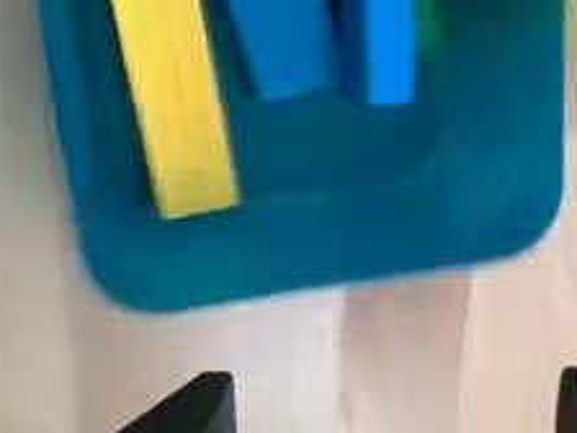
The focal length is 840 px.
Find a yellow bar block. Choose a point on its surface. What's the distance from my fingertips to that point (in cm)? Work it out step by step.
Where the fingertips would meet: at (392, 422), depth ≈ 10.9 cm
Yellow bar block: at (160, 29), depth ≈ 23.5 cm
Forward = object depth - fingertip depth = 23.5 - 10.9 = 12.6 cm
Right of the fingertips ≈ -5.2 cm
Down from the fingertips ≈ -8.8 cm
Total distance = √(forward² + right² + down²) = √(12.6² + (-5.2)² + (-8.8)²) = 16.2 cm
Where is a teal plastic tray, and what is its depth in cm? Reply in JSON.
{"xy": [390, 189], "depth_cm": 26.6}
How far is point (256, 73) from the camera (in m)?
0.243
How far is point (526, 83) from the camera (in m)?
0.227
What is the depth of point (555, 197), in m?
0.224
